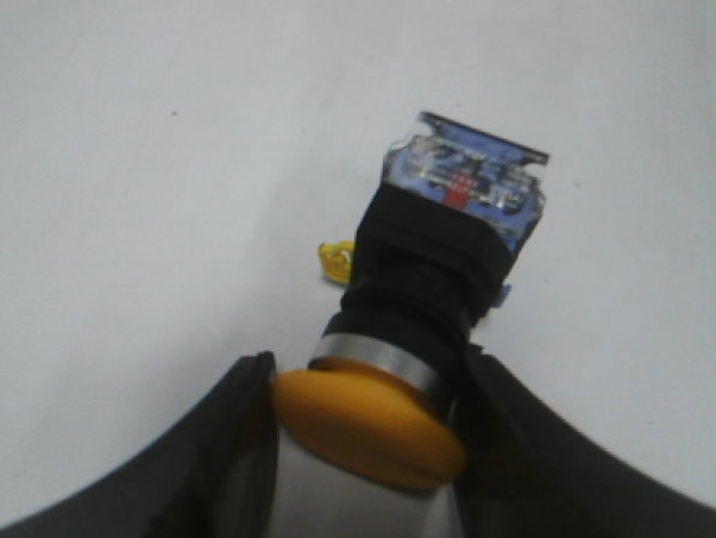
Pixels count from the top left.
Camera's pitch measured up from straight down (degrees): 28
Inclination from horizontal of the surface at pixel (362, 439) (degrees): 82
